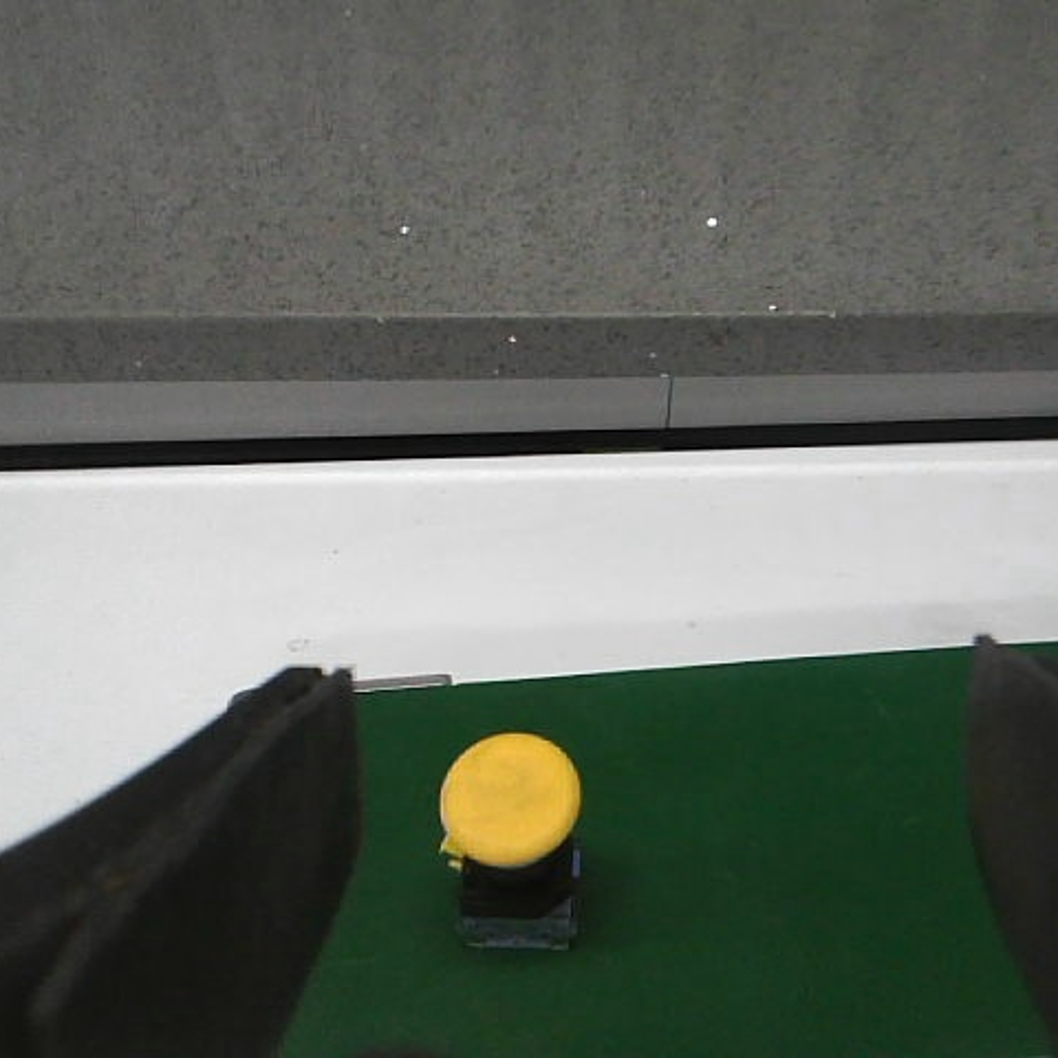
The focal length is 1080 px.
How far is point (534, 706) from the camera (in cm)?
39.7
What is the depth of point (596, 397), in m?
0.567
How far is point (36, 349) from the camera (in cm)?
50.8
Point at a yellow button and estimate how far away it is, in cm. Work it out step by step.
Pixel: (512, 787)
Edges: (441, 800), (578, 800)
Size in pixels = 578 − 441 = 137 px
True size ≈ 3.6 cm
Distance = focal length × true size ÷ size in pixels = 1080 × 3.6 ÷ 137 = 28.4 cm
